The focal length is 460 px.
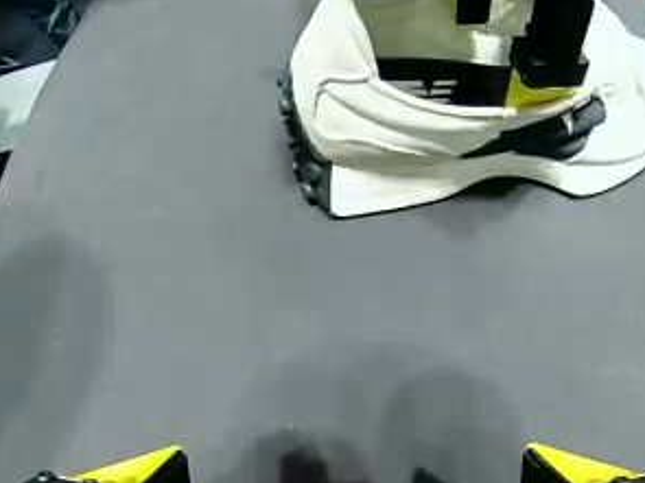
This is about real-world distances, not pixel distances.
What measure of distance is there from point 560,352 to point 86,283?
0.934ft

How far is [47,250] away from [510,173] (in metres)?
0.31

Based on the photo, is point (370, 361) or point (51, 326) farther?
point (51, 326)

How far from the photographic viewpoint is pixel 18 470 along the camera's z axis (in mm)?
215

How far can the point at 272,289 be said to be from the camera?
0.25m

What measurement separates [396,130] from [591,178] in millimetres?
137

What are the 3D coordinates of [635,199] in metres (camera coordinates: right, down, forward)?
(0.208, -0.033, 0.260)

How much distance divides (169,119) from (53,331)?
0.550ft

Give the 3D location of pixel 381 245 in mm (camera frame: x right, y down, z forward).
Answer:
(33, 2, 260)

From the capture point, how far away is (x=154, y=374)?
237 millimetres

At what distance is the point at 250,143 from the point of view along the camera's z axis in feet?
0.99

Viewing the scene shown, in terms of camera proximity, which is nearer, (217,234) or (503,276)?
(503,276)

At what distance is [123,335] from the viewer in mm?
249

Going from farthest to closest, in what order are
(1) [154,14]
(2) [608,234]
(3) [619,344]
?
(1) [154,14] → (2) [608,234] → (3) [619,344]

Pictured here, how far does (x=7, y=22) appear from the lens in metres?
1.80

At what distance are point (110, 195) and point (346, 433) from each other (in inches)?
8.56

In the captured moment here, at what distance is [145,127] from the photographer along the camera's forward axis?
319 millimetres

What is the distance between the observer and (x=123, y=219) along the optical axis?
284 millimetres

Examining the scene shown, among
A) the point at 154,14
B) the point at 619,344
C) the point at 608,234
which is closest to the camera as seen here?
the point at 619,344

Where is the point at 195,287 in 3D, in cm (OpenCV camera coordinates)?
(-7.3, 2.5, 25.8)

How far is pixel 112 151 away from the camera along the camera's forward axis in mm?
312

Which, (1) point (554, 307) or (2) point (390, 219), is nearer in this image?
(1) point (554, 307)

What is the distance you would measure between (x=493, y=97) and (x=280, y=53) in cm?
17.1
